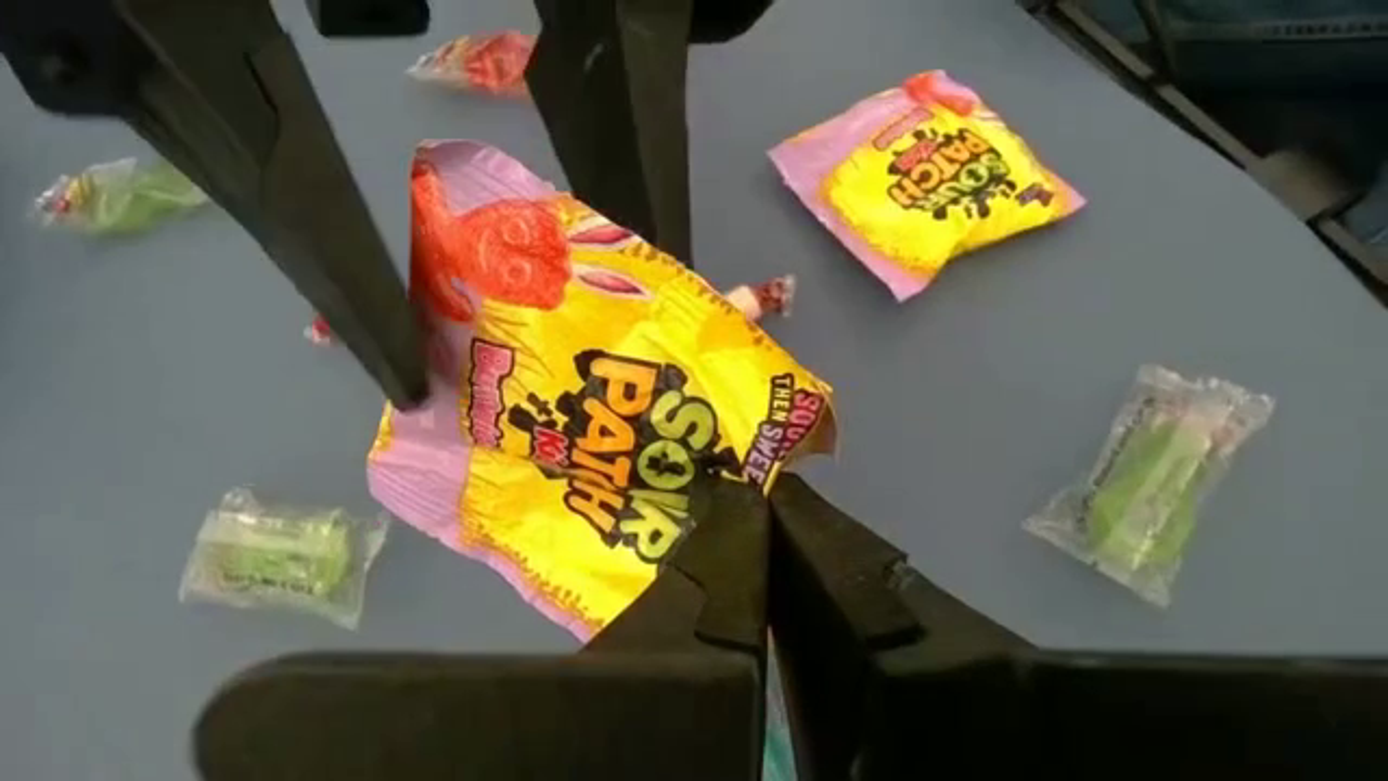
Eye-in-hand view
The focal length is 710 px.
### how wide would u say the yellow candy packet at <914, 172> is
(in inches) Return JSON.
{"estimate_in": 2.9}

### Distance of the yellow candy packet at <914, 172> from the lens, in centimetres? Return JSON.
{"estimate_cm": 23.4}

